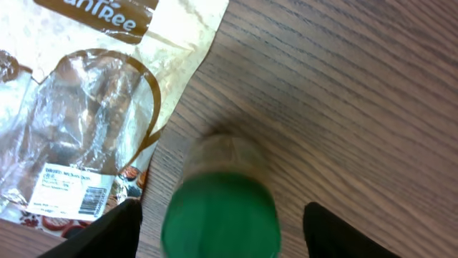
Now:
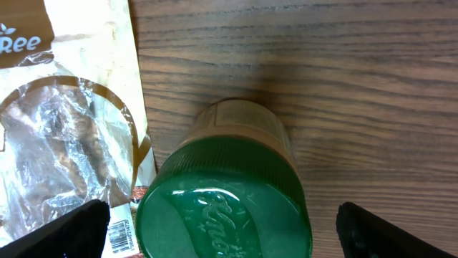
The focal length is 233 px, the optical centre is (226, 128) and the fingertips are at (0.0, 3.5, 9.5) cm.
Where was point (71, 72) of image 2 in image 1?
[141, 59]
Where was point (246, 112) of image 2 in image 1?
[253, 156]
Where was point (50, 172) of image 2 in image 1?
[69, 121]
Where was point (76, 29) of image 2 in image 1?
[167, 34]
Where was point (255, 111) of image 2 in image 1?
[256, 157]
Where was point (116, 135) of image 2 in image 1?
[139, 119]
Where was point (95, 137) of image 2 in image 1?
[119, 111]
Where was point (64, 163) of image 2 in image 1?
[86, 119]
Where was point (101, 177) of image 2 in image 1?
[107, 145]
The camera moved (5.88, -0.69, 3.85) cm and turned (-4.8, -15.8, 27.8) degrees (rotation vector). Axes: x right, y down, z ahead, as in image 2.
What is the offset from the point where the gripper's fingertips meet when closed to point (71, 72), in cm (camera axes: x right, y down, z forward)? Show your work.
In image 1: (141, 59)
Lens distortion: small
Corrected for the turn = (141, 59) rotated by (4.8, 15.8, -27.8) degrees = (180, 75)
Shift in x = 180 - 71 = 109 px
Pixels from centre = 180 - 226 = -46 px
Depth = (focal length * move right - pixels from centre * move ahead) / shift = (233 * 5.88 - (-46) * 3.85) / 109 = (1370.04 - (-177.1)) / 109 = 1547.14 / 109 = 14.2 cm
Right of the camera ~ -9.6 cm
Down from the camera ~ -3.4 cm
From the fingertips = (right, down, depth) - fingertips = (-9.6, -3.4, 14.2) - (0.0, 3.5, 9.5) = (-9.6, -6.9, 4.7) cm
If I closed now, would that point be between the fingertips? no
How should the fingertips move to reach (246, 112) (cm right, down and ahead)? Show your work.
In image 1: (253, 156)
Lens distortion: small
Corrected for the turn = (253, 156) rotated by (4.8, 15.8, -27.8) degrees = (325, 105)
Shift in x = 325 - 246 = 79 px
Pixels from centre = 325 - 226 = 99 px
Depth = (focal length * move right - pixels from centre * move ahead) / shift = (233 * 5.88 - 99 * 3.85) / 79 = (1370.04 - 381.15) / 79 = 988.89 / 79 = 12.5 cm
Right of the camera = (x - centre x) * depth / focal length = (246 - 226) * 12.5 / 233 = 1.1 cm
Down from the camera = (y - centre y) * depth / focal length = (112 - 128) * 12.5 / 233 = -0.9 cm
From the fingertips = (right, down, depth) - fingertips = (1.1, -0.9, 12.5) - (0.0, 3.5, 9.5) = (1.1, -4.4, 3.0) cm
If I closed now, would that point be between the fingertips? no
